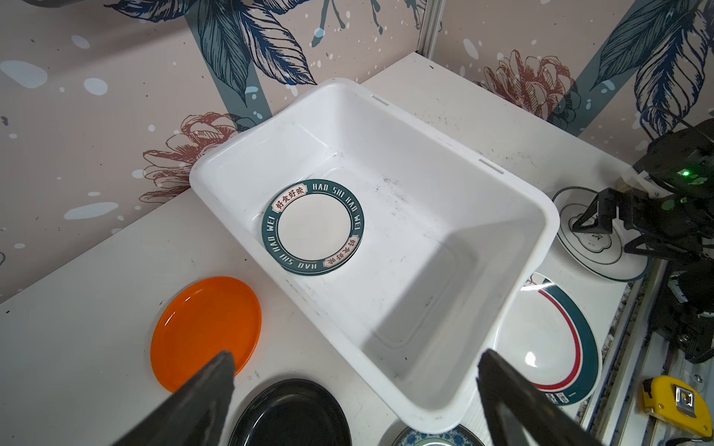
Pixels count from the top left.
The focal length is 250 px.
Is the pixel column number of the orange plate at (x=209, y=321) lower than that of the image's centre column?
yes

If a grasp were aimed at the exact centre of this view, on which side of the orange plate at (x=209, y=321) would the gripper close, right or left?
right

